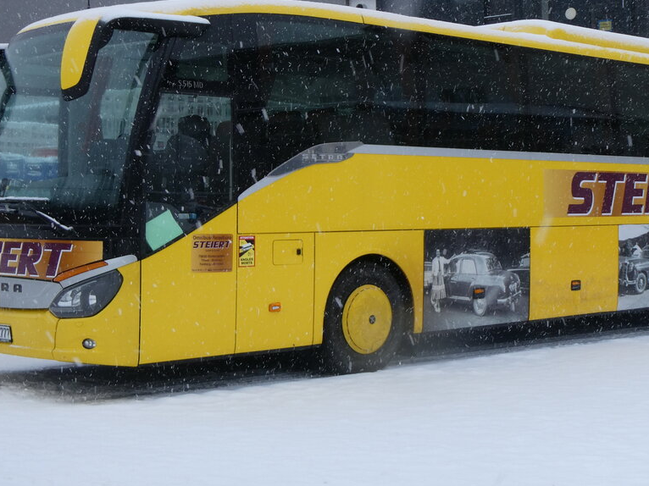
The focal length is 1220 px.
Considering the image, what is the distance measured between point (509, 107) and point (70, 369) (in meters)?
4.97

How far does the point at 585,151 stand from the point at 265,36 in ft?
15.3

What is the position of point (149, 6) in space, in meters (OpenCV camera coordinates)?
(-1.38, -1.86, 9.67)

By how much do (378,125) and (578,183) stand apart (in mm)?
3214

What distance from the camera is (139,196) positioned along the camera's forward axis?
9.23m

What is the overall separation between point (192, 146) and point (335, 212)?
61.0 inches

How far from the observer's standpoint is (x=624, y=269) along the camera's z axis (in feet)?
45.6

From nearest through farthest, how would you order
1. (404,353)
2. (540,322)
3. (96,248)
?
(96,248)
(404,353)
(540,322)

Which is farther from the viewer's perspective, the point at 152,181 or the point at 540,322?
the point at 540,322

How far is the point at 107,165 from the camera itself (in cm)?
924

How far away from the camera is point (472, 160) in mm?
11827

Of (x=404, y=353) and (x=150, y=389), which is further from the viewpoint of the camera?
(x=404, y=353)

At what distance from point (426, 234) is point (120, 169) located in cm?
336

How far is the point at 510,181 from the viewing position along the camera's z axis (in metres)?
12.3

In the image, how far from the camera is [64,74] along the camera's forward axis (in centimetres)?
832

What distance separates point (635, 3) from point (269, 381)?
1716 centimetres

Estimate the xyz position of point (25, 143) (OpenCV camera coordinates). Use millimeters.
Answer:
(-2347, -785, 9760)

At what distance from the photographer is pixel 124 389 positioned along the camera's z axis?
33.2 ft

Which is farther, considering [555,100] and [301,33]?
[555,100]

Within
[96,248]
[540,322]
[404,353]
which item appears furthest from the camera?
[540,322]

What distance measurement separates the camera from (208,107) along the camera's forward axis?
9705mm

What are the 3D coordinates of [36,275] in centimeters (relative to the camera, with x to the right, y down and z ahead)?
(-215, 24, 930)

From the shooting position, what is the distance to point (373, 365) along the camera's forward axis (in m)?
11.0
